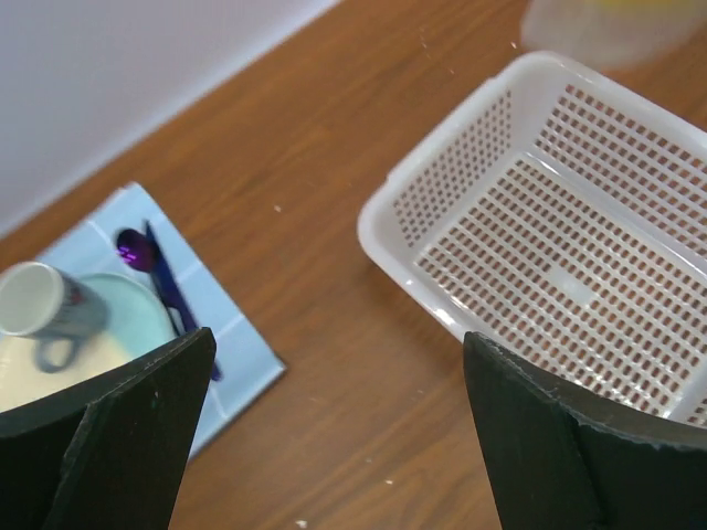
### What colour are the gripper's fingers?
Black or dark grey

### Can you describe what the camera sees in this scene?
Two dark gripper fingers reach over a brown wooden surface with an empty white perforated basket on the right. On the left, a mug sits on a plate on a light blue cloth, with dark, shiny cutlery beside it. A blurry, translucent object is partly visible at the top right.

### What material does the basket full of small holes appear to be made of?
Plastic

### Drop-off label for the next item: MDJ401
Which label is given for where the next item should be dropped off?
The drop-off label for the next item is MDJ401.

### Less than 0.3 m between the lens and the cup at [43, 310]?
No.

